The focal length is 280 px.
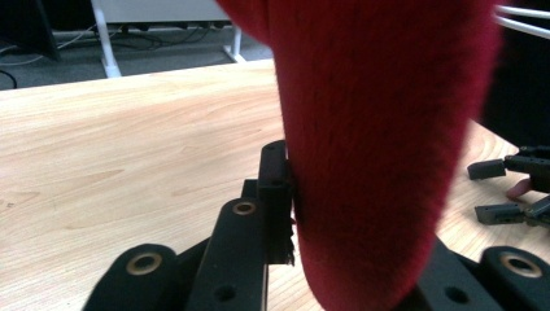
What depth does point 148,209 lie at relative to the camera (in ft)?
0.877

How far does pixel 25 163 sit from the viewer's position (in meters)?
0.280

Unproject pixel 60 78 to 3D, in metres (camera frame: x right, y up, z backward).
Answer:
(-1.063, 0.383, -1.381)

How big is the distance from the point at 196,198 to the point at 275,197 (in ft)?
0.728

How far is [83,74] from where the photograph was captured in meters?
1.440

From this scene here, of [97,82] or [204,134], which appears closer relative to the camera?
[204,134]

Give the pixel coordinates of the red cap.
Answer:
[376,130]

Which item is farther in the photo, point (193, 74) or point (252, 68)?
point (252, 68)

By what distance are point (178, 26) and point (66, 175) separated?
209.2 centimetres

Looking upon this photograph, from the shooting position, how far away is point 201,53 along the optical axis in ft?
5.991

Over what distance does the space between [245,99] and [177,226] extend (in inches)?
9.50

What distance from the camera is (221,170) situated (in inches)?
12.63

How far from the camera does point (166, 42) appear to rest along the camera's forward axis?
186.4cm

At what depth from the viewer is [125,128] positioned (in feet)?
1.125

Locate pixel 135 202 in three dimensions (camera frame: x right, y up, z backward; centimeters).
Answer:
(-13.4, -4.5, -27.0)

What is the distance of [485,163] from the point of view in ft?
1.222

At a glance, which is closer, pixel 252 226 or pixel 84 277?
pixel 252 226

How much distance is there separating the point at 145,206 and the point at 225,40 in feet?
6.563
